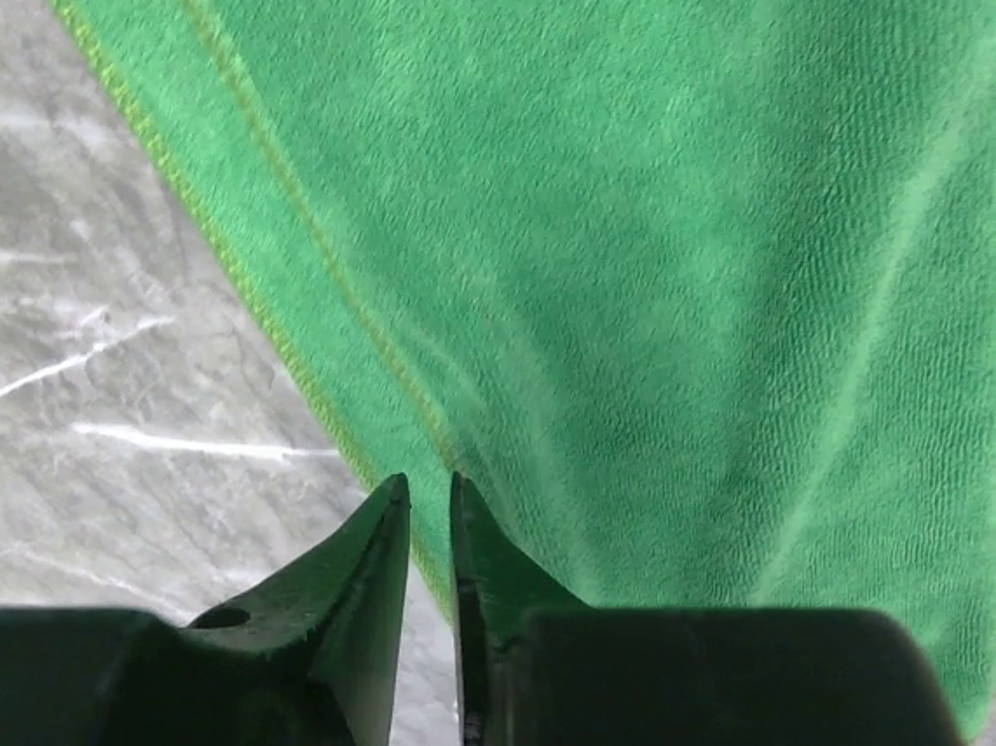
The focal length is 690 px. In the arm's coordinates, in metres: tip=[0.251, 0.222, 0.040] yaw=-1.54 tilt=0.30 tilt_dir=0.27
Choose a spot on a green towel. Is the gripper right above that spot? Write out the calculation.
Green towel: at (630, 258)
Going straight down, the gripper lands at: (438, 427)
Gap right in the image ≈ 0.041 m
Gap up in the image ≈ 0.045 m
Image right, in the arm's axes = (cos(yaw), sin(yaw)) = (cos(-1.54), sin(-1.54)) = (0.031, -1.000)
Image up, in the arm's axes = (-sin(yaw), cos(yaw)) = (1.000, 0.031)
Move = gap right × image right + gap up × image up = 0.041 × (0.031, -1.000) + 0.045 × (1.000, 0.031) = (0.046, -0.040) m
Target = tip + move = (0.251, 0.222) + (0.046, -0.040) = (0.297, 0.182) m
Distance to move = √(0.046² + (-0.040)²) = 0.061 m
Lined up (within 0.02 m)? 0.061 ≥ 0.02, so no
